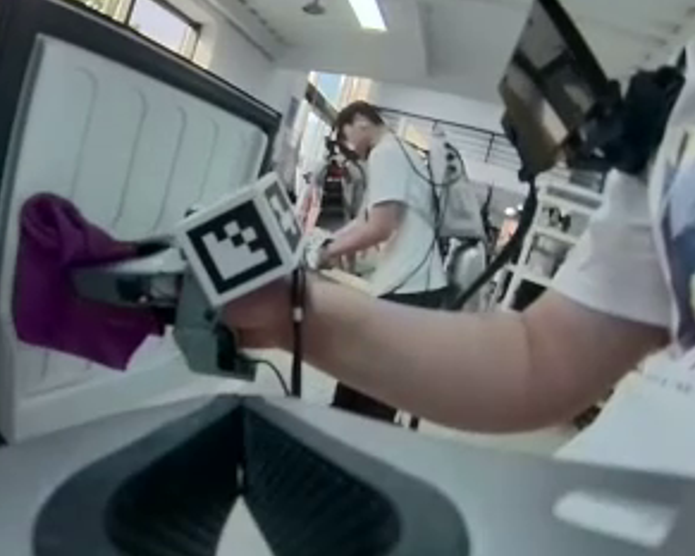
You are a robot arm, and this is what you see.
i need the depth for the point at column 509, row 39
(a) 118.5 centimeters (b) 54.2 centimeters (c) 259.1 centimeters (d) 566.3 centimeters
c
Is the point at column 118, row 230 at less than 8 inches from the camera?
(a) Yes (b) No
b
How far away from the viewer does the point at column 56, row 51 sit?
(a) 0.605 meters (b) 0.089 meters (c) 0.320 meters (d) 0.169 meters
d
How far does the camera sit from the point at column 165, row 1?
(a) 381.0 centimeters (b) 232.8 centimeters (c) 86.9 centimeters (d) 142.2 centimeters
b
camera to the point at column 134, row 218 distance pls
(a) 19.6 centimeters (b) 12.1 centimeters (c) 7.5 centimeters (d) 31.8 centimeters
d
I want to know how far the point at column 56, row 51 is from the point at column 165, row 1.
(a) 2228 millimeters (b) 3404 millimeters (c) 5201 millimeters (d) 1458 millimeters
b
